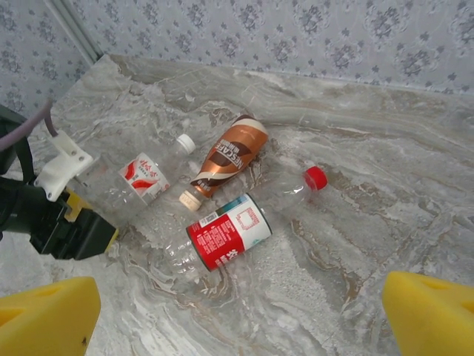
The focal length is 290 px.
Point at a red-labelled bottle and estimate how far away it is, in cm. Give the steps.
Pixel: (226, 236)
Edge pixels: (171, 266), (324, 175)
Size in pixels = √((324 − 171)² + (266 − 175)²) = 178 px
Physical size ≈ 22.5 cm
Distance = focal length × physical size / size in pixels = 290 × 22.5 / 178 = 36.7 cm
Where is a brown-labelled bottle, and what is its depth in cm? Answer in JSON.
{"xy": [231, 154], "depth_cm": 41.7}
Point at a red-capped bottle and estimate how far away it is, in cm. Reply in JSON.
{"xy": [296, 189], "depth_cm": 41.5}
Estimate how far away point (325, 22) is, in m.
0.479
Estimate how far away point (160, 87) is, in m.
0.628
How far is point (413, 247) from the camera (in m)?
0.348
